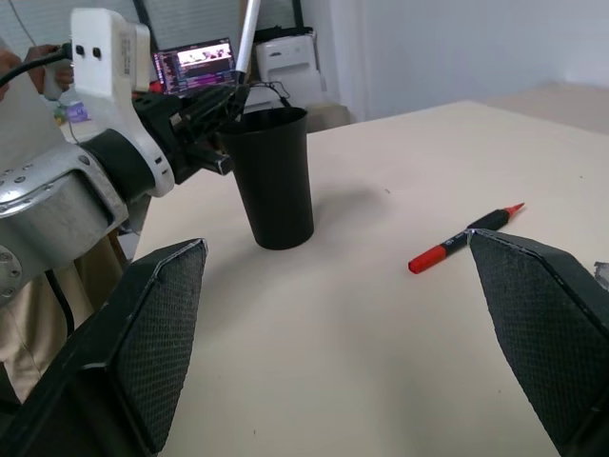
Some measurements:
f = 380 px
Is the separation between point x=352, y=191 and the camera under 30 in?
yes
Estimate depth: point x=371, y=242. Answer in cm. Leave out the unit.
33.6
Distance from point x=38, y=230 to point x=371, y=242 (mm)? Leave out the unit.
247
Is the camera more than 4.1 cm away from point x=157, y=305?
yes
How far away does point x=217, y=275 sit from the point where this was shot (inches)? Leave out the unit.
12.9
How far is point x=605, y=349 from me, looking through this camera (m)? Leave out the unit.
0.057
